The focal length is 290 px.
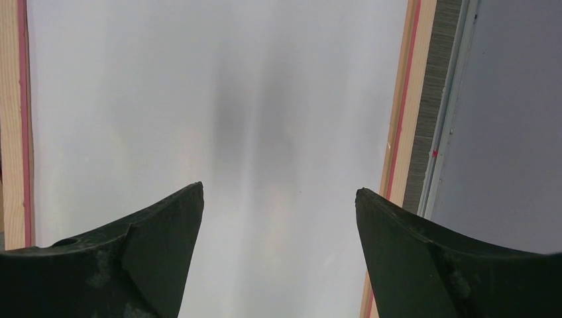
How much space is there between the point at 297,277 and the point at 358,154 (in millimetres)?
136

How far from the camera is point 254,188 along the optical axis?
0.268 m

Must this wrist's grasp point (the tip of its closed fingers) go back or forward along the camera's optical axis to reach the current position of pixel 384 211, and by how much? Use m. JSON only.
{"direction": "back", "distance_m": 0.042}

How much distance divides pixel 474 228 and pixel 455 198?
3.9cm

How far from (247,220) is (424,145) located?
0.191 meters

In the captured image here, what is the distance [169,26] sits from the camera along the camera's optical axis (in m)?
0.236

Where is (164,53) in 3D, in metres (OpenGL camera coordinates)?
(-0.099, 0.089, -0.239)

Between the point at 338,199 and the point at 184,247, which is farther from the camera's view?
the point at 338,199

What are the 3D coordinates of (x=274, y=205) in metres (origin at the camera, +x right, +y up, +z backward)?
(-0.008, -0.043, -0.274)

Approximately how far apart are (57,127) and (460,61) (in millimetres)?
385

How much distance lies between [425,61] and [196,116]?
21.1cm

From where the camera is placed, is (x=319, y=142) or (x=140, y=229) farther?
(x=319, y=142)

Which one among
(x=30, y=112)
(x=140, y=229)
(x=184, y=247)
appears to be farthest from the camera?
(x=30, y=112)

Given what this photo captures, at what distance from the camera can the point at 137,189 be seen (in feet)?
0.830

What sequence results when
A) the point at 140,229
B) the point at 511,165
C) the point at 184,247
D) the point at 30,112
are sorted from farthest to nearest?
the point at 511,165, the point at 30,112, the point at 184,247, the point at 140,229

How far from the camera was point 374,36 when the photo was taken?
0.262 metres

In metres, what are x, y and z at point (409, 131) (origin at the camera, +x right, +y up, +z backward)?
(0.117, 0.026, -0.264)

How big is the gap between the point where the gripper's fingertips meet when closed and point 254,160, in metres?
0.118

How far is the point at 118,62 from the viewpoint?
23.4 centimetres

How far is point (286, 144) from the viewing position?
10.48 inches

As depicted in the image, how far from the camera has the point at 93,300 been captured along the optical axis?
6.5cm

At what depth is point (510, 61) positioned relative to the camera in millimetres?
258

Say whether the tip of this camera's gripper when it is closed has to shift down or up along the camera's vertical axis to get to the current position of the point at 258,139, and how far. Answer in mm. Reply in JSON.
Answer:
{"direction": "up", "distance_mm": 36}

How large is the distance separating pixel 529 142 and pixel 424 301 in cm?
23.7

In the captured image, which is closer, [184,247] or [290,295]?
[184,247]

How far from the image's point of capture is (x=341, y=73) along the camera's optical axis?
26.3 centimetres

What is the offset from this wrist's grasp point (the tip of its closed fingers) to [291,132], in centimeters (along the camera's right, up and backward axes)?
(1.1, 4.2, -11.6)
